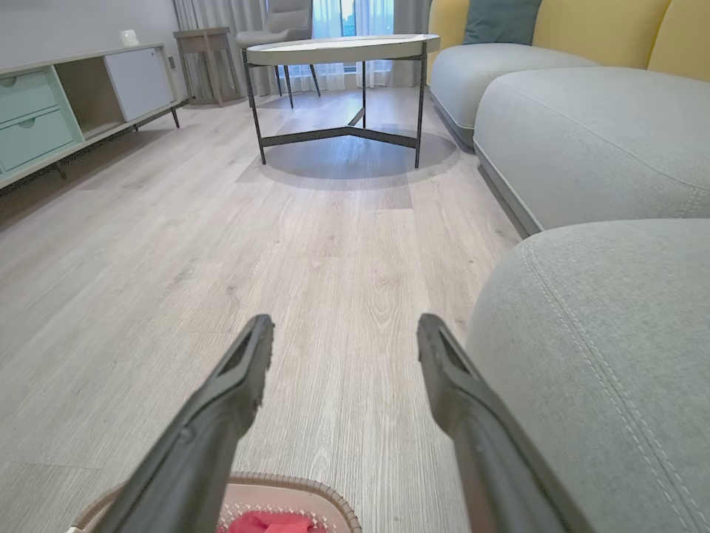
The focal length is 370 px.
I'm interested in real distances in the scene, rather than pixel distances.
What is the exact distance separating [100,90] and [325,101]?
159.6cm

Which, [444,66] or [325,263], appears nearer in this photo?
[325,263]

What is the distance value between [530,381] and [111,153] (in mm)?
2435

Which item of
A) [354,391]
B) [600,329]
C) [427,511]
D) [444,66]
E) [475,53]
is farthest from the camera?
[444,66]

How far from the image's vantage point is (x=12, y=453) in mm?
574

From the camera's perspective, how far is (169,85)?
228.5 centimetres

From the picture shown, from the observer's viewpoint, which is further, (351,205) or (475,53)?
(475,53)

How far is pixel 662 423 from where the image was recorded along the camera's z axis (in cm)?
22.2

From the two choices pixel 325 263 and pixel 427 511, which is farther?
pixel 325 263

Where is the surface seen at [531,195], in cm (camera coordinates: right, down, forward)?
(43.3, -17.6, 91.3)

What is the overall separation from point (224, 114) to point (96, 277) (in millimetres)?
2126

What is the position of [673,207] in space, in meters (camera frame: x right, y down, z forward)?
(0.438, -0.081, 0.509)

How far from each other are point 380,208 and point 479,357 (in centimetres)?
88.5

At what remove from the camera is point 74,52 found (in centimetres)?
218.8

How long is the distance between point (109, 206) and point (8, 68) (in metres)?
0.593

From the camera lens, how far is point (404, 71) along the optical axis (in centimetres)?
318.6

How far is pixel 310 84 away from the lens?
3.296 m

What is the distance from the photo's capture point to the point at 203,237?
115.5cm

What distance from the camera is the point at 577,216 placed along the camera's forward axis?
2.316ft

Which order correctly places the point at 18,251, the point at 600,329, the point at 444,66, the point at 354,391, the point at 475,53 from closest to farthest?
the point at 600,329 → the point at 354,391 → the point at 18,251 → the point at 475,53 → the point at 444,66

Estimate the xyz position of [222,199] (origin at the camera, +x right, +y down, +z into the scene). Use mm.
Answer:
(-514, -259, 1397)

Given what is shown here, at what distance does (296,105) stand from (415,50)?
1.721 meters

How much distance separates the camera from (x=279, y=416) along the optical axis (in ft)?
2.008
